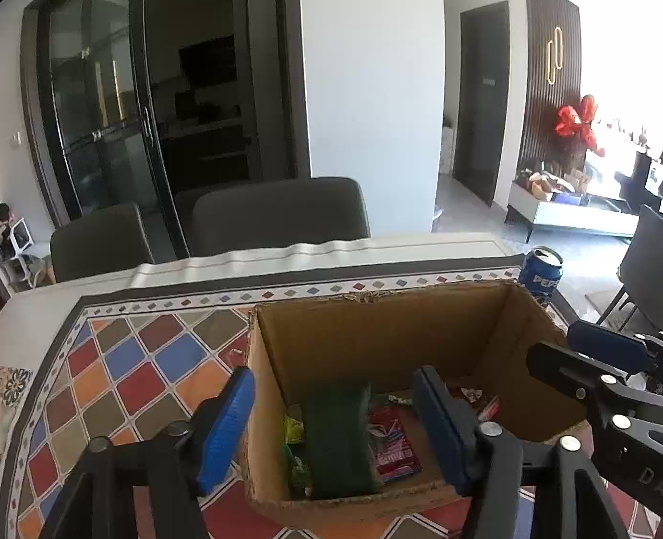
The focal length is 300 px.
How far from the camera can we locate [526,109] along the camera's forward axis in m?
1.706

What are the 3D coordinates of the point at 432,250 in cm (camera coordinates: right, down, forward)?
(19.7, -3.9, 55.5)

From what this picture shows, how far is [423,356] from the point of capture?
26.7 centimetres

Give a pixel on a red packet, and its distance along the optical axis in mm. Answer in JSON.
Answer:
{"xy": [392, 444], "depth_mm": 239}

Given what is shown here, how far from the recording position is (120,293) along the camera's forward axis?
0.487 metres

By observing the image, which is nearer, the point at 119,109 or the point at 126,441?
the point at 126,441

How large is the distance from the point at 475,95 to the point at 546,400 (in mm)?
3511

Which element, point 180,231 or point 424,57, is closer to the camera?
point 424,57

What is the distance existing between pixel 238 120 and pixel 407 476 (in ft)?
10.513

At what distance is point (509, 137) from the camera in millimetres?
2015

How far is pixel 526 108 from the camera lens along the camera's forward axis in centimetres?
170.3

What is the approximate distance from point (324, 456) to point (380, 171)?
1.236m

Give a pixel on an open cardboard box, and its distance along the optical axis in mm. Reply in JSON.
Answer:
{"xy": [385, 329], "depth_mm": 238}

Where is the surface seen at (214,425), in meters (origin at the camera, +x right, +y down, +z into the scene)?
(-0.036, 0.046, 0.076)

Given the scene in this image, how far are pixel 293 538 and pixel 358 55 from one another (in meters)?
1.357

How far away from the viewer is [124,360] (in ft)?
1.150

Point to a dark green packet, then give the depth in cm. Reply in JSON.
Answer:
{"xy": [340, 434], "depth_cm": 22.4}

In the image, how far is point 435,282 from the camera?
0.470 meters

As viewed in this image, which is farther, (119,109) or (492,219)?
(492,219)

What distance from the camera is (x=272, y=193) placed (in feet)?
1.920
